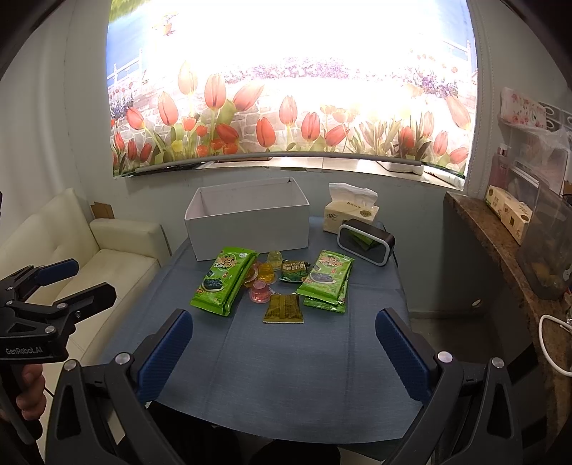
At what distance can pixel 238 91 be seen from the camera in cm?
55.5

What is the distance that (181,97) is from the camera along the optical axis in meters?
0.569

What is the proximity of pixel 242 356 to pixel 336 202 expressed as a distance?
1.469ft

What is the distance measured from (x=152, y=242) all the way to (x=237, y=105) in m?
0.740

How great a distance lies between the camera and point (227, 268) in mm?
425

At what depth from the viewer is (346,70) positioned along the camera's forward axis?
475 mm

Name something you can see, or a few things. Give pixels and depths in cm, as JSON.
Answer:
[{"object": "large green seaweed pack", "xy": [223, 280], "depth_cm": 40.4}, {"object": "flat olive packet", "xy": [284, 307], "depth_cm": 38.8}, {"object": "open white box", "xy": [250, 221], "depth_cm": 48.8}]

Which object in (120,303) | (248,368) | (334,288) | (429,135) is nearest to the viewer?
(248,368)

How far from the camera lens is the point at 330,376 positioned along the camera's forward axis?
11.55 inches

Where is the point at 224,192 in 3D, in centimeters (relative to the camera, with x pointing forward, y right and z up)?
(63.9, -17.5, 16.4)

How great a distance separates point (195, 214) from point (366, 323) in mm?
488

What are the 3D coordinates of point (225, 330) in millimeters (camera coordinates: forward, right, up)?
(369, -103, -150)

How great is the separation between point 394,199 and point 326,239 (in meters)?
0.328

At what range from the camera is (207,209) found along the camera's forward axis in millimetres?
659

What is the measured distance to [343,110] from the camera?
562 mm

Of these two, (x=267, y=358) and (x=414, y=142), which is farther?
(x=414, y=142)

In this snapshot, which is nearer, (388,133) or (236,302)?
(236,302)

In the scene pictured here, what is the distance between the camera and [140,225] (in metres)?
0.950
